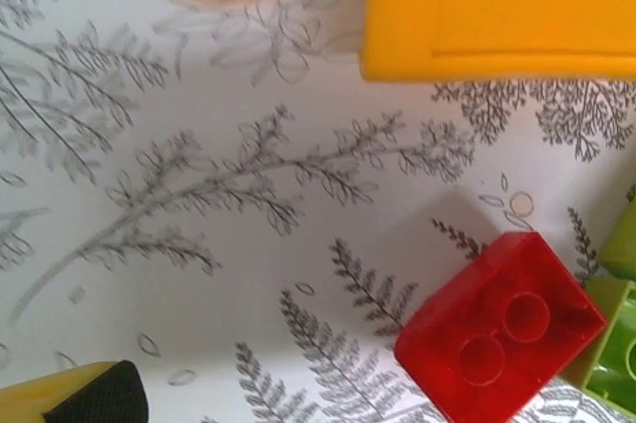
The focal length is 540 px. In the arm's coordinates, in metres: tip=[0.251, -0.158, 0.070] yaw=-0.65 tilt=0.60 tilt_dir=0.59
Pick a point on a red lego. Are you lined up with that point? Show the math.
Red lego: pixel (499, 333)
Spot straight below the gripper: (358, 334)
Offset right in the image ≈ 0.033 m
Offset up in the image ≈ 0.003 m
Image right, in the arm's axes = (cos(yaw), sin(yaw)) = (cos(-0.65), sin(-0.65)) = (0.796, -0.605)
Image up, in the arm's axes = (-sin(yaw), cos(yaw)) = (0.605, 0.796)
Move = offset right × image right + offset up × image up = 0.033 × (0.796, -0.605) + 0.003 × (0.605, 0.796) = (0.028, -0.018) m
Goal = tip + move = (0.251, -0.158) + (0.028, -0.018) = (0.279, -0.176) m
Distance to move = √(0.028² + (-0.018)²) = 0.033 m
Lined up (within 0.02 m)? 0.033 ≥ 0.02, so no
